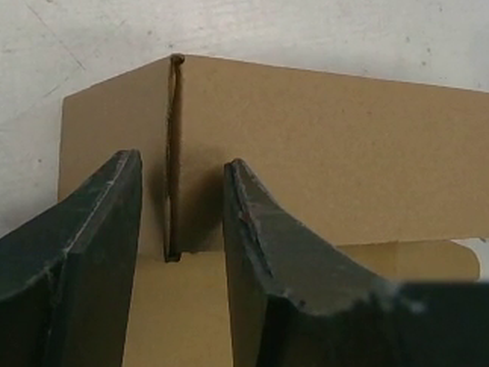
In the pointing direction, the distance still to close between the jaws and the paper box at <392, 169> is 2.3 centimeters.
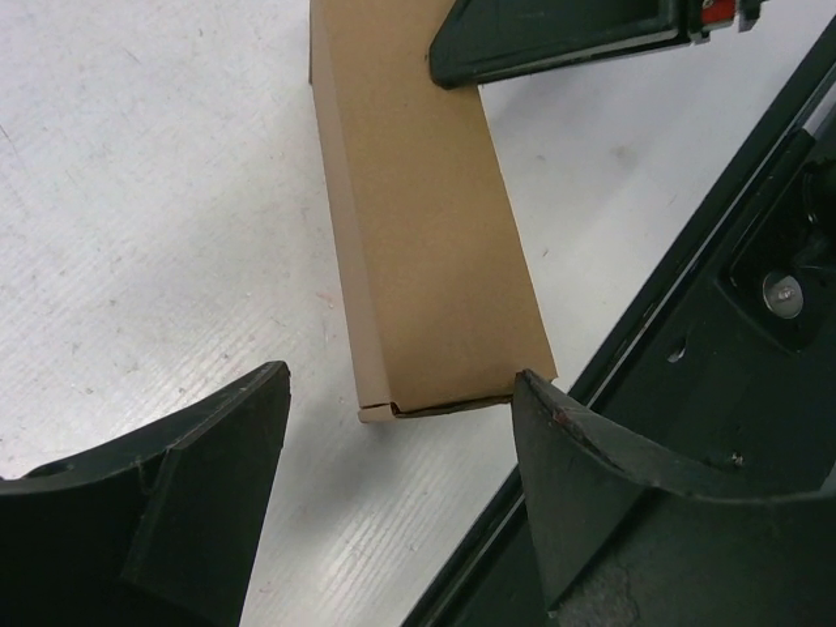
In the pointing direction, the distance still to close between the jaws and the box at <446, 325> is 1.5 centimeters.
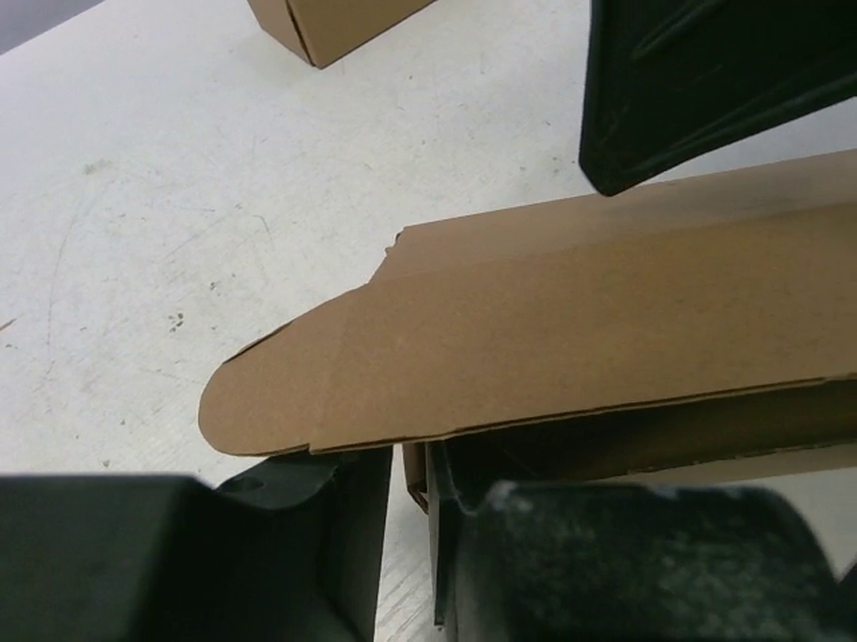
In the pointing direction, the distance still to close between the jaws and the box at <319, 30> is 30.1 centimeters.
